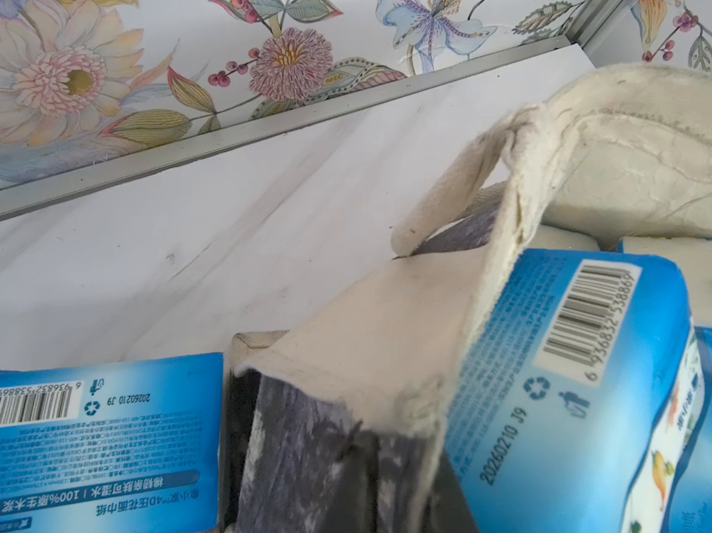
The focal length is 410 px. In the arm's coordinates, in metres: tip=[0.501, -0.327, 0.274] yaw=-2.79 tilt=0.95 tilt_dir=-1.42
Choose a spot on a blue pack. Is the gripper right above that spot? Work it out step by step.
Blue pack: pixel (86, 457)
Where the gripper would land: (398, 453)
Gap right in the image: about -0.126 m
Gap up in the image: about -0.007 m
Image right, in the arm's axes = (cos(yaw), sin(yaw)) = (cos(-2.79), sin(-2.79)) = (-0.939, -0.344)
Image up, in the arm's axes = (-sin(yaw), cos(yaw)) = (0.344, -0.939)
Move = gap right * image right + gap up * image up = -0.126 * (-0.939, -0.344) + (-0.007) * (0.344, -0.939) = (0.116, 0.050) m
Goal = tip + move = (0.501, -0.327) + (0.116, 0.050) = (0.617, -0.277) m
Distance to move = sqrt(0.116^2 + 0.050^2) = 0.126 m
Lined up (within 0.02 m)? 0.126 >= 0.02, so no
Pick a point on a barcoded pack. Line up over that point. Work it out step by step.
Barcoded pack: pixel (570, 414)
Where the gripper would land: (398, 453)
Gap right in the image: about 0.048 m
Gap up in the image: about 0.008 m
Image right, in the arm's axes = (cos(yaw), sin(yaw)) = (cos(-2.79), sin(-2.79)) = (-0.939, -0.344)
Image up, in the arm's axes = (-sin(yaw), cos(yaw)) = (0.344, -0.939)
Move = gap right * image right + gap up * image up = 0.048 * (-0.939, -0.344) + 0.008 * (0.344, -0.939) = (-0.042, -0.024) m
Goal = tip + move = (0.501, -0.327) + (-0.042, -0.024) = (0.459, -0.351) m
Distance to move = sqrt((-0.042)^2 + (-0.024)^2) = 0.048 m
Lined up before moving (within 0.02 m)? 0.048 >= 0.02, so no
